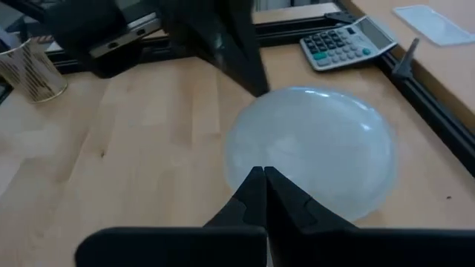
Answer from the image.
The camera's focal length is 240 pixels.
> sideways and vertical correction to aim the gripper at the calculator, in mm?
Right: 173 mm, up: 49 mm.
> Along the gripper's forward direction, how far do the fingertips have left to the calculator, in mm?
384 mm.
